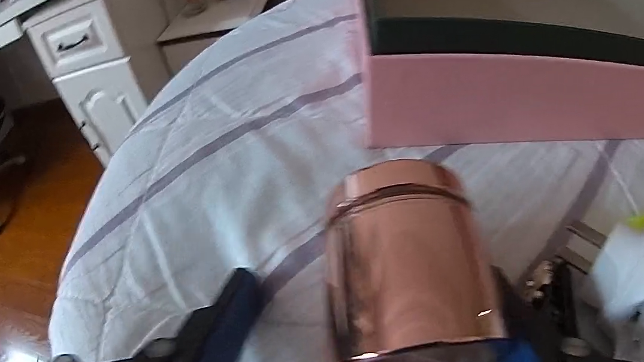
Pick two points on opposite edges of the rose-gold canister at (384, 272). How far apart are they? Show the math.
Actual span ≈ 4.1 cm
Opposite edges: (327, 277), (489, 263)
Span in the image = √((489 − 327)² + (277 − 263)²) = 163 px
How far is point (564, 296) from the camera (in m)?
0.10
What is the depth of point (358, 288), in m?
0.08
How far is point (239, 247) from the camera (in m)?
0.12
